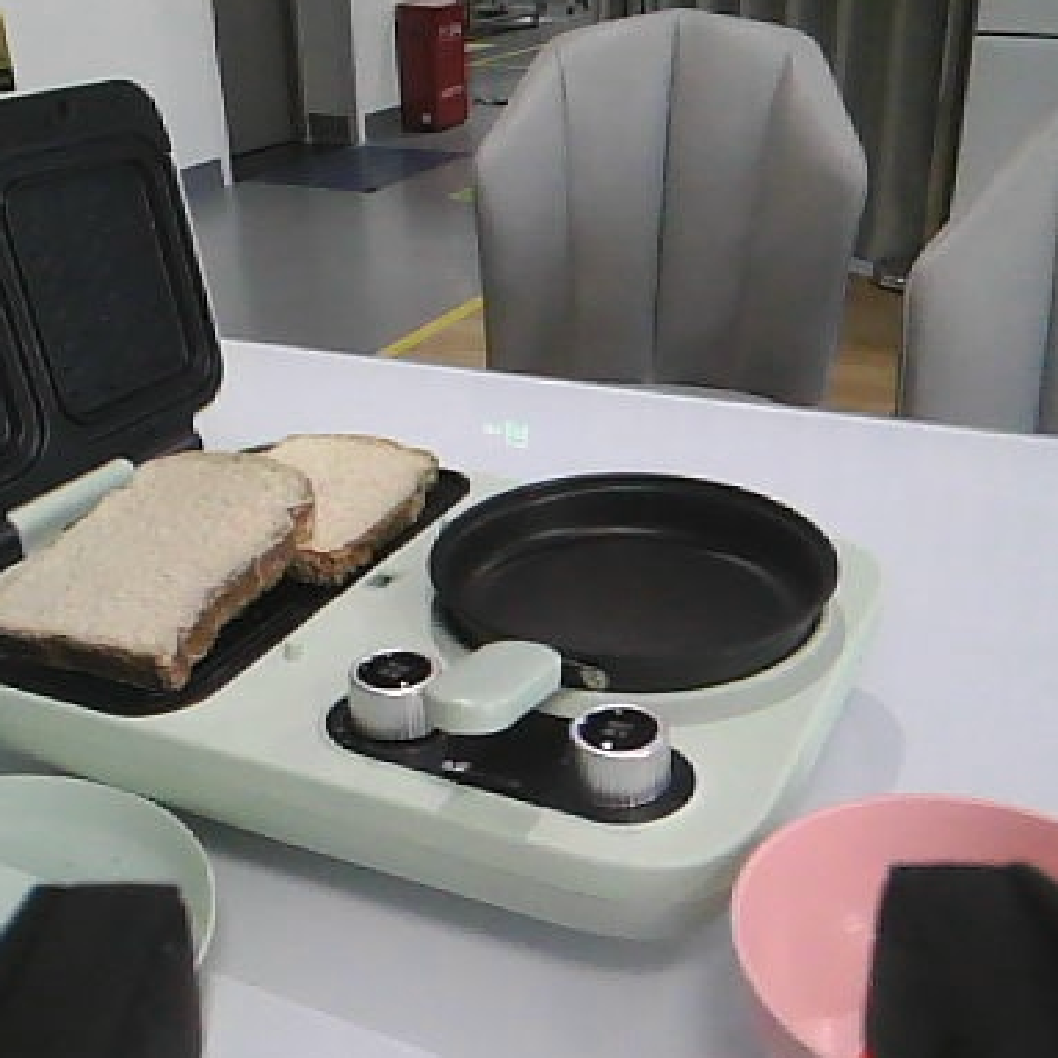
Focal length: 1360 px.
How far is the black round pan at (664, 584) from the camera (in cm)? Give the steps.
Physical size ≈ 15.5 cm
Edge pixels: (435, 582), (832, 582)
Size in the image = 832 - 435 = 397 px
Depth = focal length * physical size / size in the image = 1360 * 15.5 / 397 = 53.1 cm
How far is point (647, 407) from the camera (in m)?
0.929
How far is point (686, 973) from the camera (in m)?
0.448
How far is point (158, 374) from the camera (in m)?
0.690
